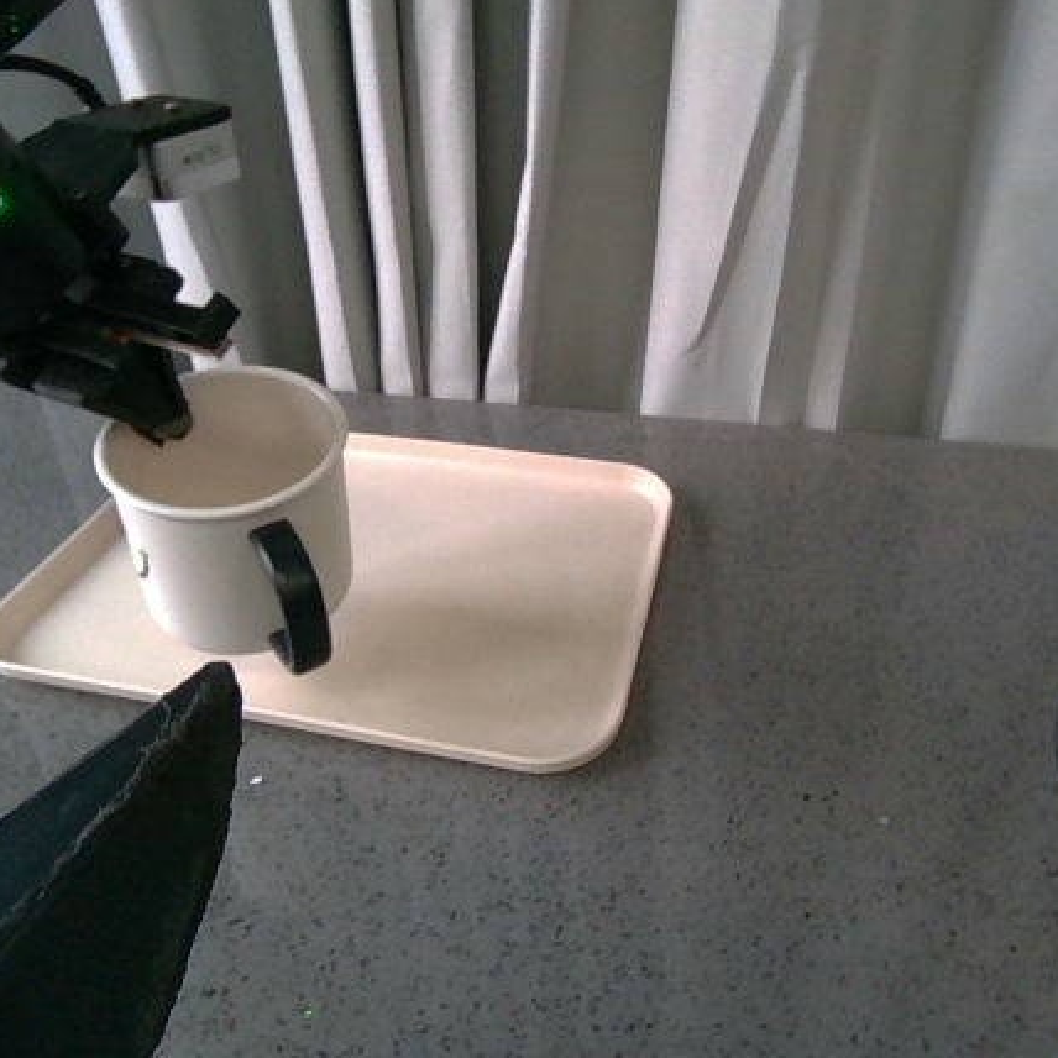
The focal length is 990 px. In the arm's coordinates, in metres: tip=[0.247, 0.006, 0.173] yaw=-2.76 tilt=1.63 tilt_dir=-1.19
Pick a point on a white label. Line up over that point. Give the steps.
White label: pixel (194, 149)
Where the gripper would land: below the picture
Error right in the picture: about -0.144 m
Error up in the picture: about 0.289 m
Picture right, in the arm's axes = (cos(yaw), sin(yaw)) = (cos(-2.76), sin(-2.76)) = (-0.928, -0.372)
Picture up, in the arm's axes = (-sin(yaw), cos(yaw)) = (0.372, -0.928)
Move = error right * picture right + error up * picture up = -0.144 * (-0.928, -0.372) + 0.289 * (0.372, -0.928) = (0.241, -0.215) m
Goal = tip + move = (0.247, 0.006) + (0.241, -0.215) = (0.488, -0.209) m
Distance to move = sqrt(0.241^2 + (-0.215)^2) = 0.323 m
Lined up before the move (within 0.02 m)? 0.323 >= 0.02, so no
